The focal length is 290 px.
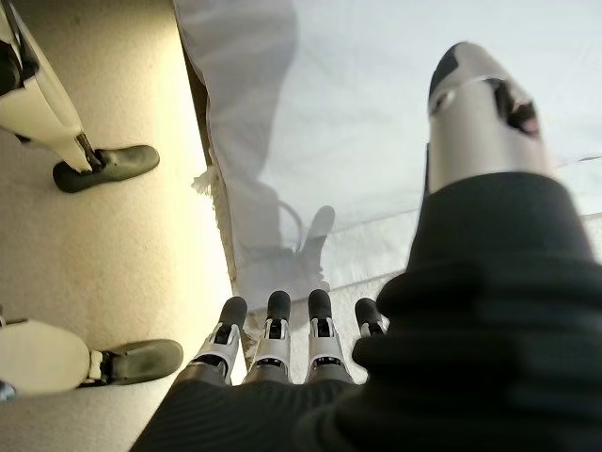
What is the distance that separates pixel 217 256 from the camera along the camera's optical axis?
1.898 ft

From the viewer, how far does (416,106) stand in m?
0.23

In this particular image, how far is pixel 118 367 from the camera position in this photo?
0.48m

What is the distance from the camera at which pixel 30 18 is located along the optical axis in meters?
0.66

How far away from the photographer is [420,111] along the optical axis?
0.753 ft

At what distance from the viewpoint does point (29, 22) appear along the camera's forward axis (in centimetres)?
66.0

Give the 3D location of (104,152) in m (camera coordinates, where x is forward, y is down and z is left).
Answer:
(0.572, -0.153, 0.380)

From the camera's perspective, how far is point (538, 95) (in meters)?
0.23

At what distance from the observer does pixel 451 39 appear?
0.788ft

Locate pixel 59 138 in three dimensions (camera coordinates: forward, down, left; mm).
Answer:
(457, -143, 375)

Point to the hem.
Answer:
(226, 217)

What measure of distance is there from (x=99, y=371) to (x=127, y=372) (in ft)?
0.14
